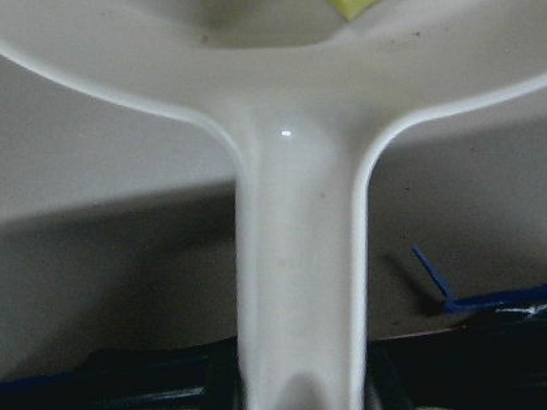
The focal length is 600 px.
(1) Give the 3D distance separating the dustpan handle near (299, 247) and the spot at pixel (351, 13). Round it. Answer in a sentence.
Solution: I get 0.08 metres.
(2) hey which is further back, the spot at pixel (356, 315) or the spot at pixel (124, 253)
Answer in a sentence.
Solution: My answer is the spot at pixel (124, 253).
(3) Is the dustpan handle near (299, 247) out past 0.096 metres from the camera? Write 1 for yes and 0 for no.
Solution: 1
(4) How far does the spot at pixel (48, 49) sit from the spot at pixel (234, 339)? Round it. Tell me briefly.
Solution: About 0.14 metres apart.
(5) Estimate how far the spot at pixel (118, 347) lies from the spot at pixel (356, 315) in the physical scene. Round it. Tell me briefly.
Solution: Around 0.15 metres.
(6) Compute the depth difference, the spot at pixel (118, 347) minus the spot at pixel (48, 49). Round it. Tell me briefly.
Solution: 0.11 metres behind.
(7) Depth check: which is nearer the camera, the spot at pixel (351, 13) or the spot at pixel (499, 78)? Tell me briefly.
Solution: The spot at pixel (499, 78), it seems.
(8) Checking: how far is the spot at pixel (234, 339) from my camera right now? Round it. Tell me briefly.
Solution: Close to 0.25 metres.
